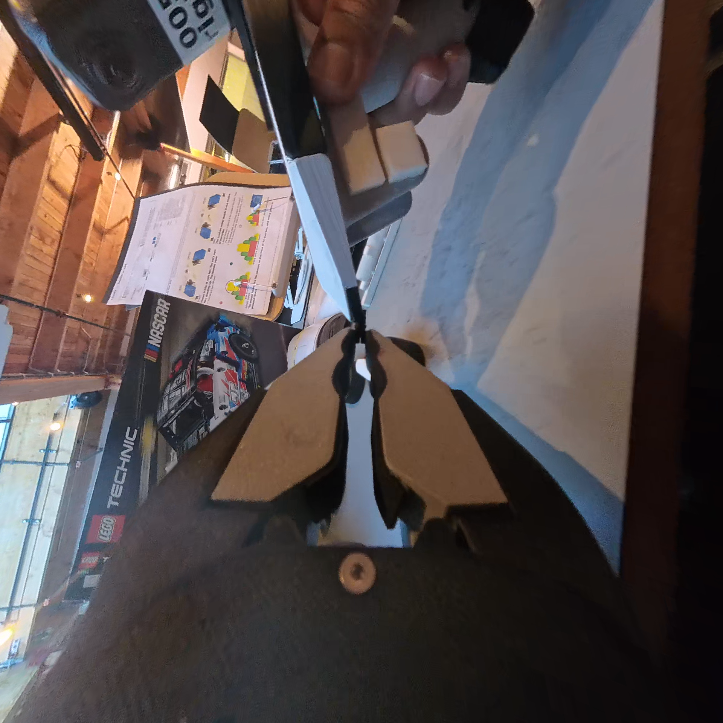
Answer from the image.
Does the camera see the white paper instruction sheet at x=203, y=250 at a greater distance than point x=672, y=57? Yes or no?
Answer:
yes
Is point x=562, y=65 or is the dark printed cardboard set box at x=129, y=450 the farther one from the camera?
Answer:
the dark printed cardboard set box at x=129, y=450
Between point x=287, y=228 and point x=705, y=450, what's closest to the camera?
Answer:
point x=705, y=450
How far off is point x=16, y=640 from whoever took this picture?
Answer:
4.417m
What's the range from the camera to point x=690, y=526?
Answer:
0.080m
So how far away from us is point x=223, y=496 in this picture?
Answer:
0.065m
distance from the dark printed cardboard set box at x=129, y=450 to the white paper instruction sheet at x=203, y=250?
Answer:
0.411m
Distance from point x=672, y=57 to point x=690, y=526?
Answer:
0.152m
